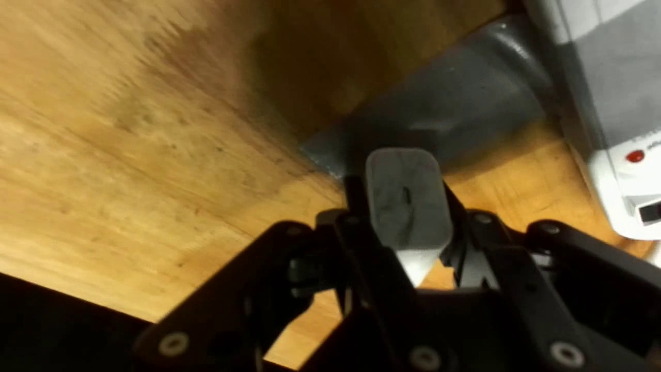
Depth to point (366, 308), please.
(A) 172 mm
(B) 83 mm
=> (B) 83 mm
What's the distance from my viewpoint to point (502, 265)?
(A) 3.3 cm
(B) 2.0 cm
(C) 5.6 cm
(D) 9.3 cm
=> (D) 9.3 cm
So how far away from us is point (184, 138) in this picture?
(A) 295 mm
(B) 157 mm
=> (B) 157 mm
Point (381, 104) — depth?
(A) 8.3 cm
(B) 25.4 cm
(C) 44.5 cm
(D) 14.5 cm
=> (D) 14.5 cm
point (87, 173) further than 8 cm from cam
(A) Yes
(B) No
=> (A) Yes
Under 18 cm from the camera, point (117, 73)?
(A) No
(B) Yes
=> (B) Yes
